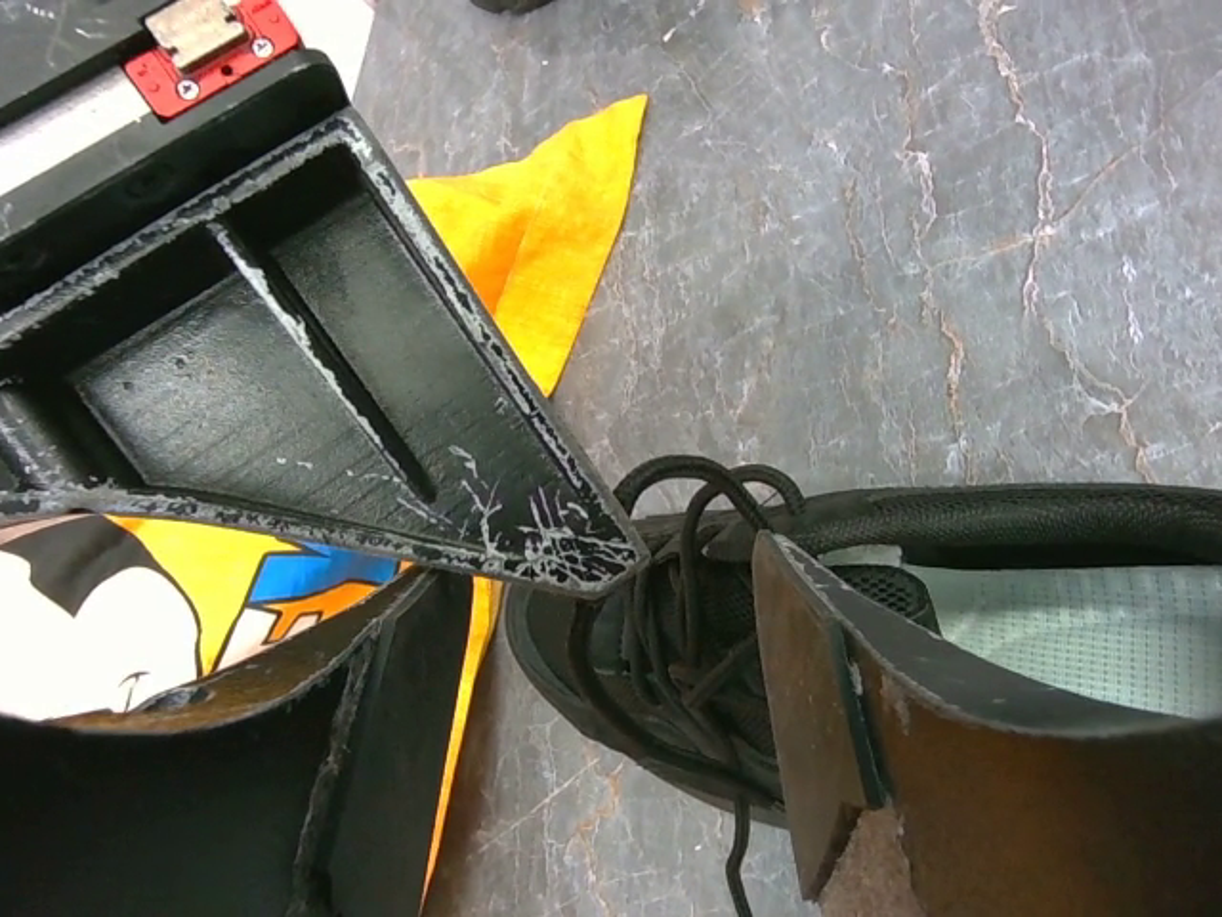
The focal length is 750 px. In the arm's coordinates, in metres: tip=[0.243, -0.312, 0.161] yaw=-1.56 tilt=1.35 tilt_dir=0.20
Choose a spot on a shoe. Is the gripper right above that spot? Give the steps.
Shoe: pixel (1003, 572)
Spot straight below the gripper: (613, 554)
Offset right in the picture ≈ 0.048 m
Offset up in the picture ≈ 0.006 m (measured parallel to the ground, though from here the point appears below the landing spot)
Picture right, in the arm's axes = (cos(yaw), sin(yaw)) = (cos(-1.56), sin(-1.56)) = (0.011, -1.000)
Picture up, in the arm's axes = (-sin(yaw), cos(yaw)) = (1.000, 0.011)
Move = offset right × picture right + offset up × picture up = 0.048 × (0.011, -1.000) + 0.006 × (1.000, 0.011) = (0.007, -0.048) m
Goal = tip + move = (0.243, -0.312) + (0.007, -0.048) = (0.250, -0.360) m
Distance to move = √(0.007² + (-0.048)²) = 0.049 m
Lined up (within 0.02 m)? 0.049 ≥ 0.02, so no
